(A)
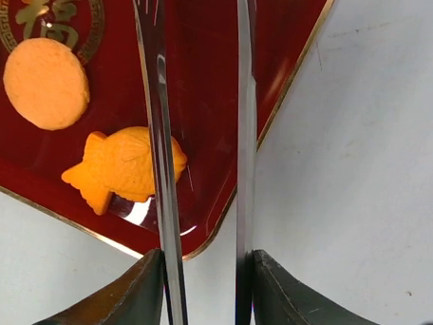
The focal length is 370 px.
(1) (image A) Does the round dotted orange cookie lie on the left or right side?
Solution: Left.
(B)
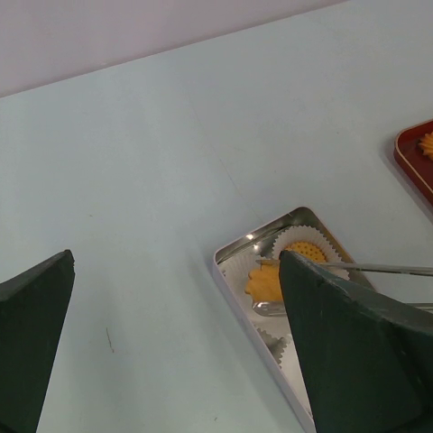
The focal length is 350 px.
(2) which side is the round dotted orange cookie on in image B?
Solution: Right.
